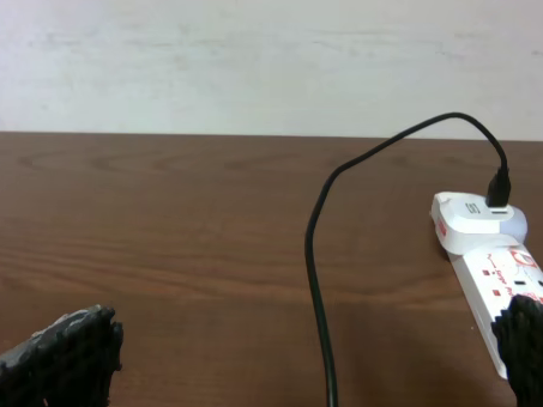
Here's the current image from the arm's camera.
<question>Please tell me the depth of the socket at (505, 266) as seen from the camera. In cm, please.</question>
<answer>29.8 centimeters</answer>
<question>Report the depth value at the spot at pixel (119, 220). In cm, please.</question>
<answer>43.3 centimeters</answer>
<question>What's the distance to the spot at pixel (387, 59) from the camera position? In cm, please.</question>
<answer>53.8 centimeters</answer>
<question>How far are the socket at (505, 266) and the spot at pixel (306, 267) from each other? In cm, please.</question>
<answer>16.4 centimeters</answer>
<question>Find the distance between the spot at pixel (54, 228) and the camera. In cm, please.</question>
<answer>43.0 centimeters</answer>
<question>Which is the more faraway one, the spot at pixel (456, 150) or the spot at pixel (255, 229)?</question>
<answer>the spot at pixel (456, 150)</answer>
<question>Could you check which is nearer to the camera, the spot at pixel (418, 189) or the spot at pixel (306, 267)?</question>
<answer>the spot at pixel (306, 267)</answer>
